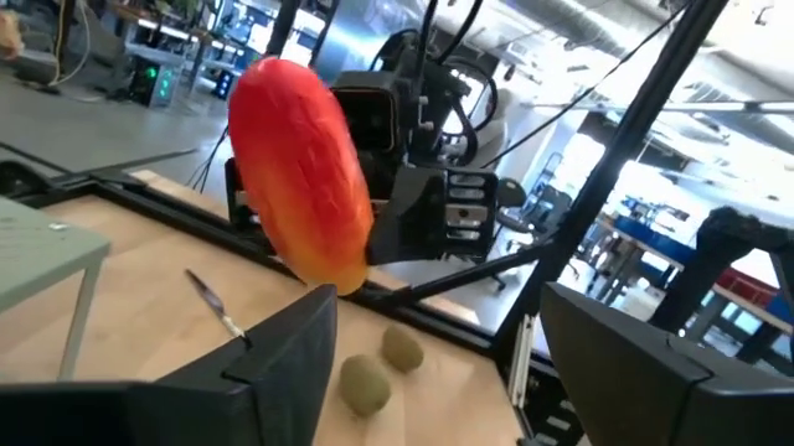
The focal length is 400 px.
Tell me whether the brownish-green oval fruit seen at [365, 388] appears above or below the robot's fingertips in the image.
Below.
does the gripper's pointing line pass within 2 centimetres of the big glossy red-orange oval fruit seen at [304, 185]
No.
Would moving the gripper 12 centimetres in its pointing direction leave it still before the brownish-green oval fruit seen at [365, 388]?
Yes.
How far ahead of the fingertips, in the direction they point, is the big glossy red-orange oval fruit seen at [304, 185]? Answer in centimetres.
7.4
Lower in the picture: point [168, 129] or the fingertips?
The fingertips.
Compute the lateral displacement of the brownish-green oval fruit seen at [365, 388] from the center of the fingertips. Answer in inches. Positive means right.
-2.0
